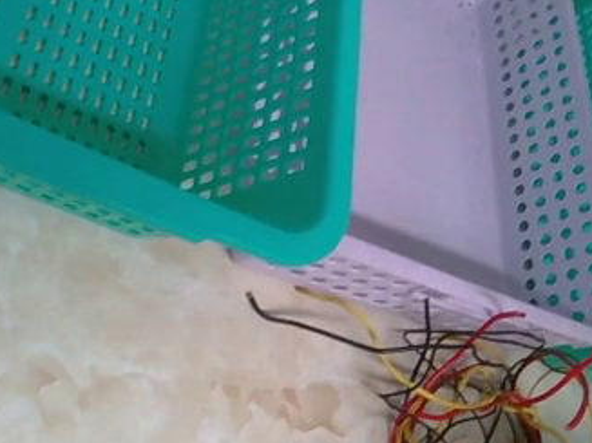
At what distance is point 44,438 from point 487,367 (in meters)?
0.298

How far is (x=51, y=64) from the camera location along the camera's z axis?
1.092 feet

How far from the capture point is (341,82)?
30.6 centimetres

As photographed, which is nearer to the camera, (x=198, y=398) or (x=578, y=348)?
(x=198, y=398)

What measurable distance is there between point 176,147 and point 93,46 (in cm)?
6.7

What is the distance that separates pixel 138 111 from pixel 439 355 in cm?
23.7

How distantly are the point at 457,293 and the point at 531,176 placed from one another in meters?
0.212

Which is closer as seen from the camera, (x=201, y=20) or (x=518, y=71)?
(x=201, y=20)

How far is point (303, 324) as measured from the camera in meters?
0.377

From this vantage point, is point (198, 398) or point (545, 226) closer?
point (198, 398)

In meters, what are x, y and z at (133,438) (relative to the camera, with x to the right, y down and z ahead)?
(-0.071, 0.095, 0.310)

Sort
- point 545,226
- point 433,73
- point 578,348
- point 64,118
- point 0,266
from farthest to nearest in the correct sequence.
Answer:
point 433,73 → point 545,226 → point 578,348 → point 64,118 → point 0,266

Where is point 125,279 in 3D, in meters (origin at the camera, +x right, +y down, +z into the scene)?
(-0.080, 0.027, 0.330)

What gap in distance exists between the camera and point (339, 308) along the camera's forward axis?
0.413 m

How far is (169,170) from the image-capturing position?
0.356m

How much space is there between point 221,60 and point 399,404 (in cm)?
22.0

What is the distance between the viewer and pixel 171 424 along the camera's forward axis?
0.323 m

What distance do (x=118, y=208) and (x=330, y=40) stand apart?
0.473 ft

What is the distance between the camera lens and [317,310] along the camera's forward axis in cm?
40.2

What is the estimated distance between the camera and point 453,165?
20.78 inches

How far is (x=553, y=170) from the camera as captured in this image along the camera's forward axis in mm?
522

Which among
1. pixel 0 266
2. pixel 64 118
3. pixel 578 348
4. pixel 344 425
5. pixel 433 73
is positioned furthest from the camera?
pixel 433 73

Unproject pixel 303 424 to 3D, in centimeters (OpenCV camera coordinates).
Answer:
(0.3, 10.4, 37.2)
